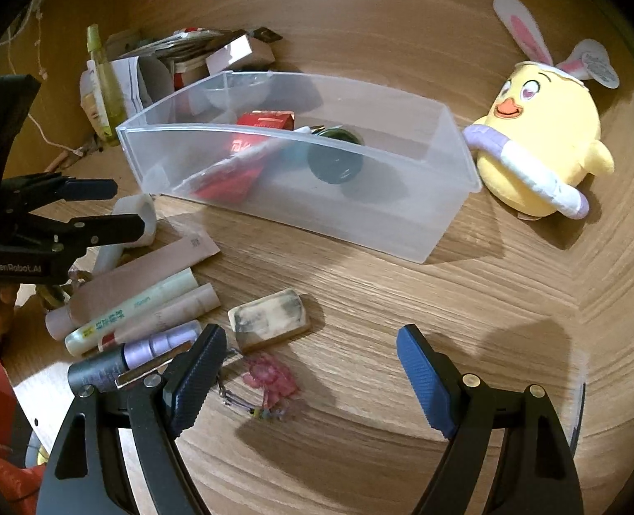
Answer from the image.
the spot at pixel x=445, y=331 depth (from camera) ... 13.8 cm
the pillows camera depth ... no pillows in view
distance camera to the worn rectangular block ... 12.8 cm
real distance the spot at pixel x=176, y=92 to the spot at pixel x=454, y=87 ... 33.2 cm
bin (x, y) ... x=397, y=223
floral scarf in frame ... N
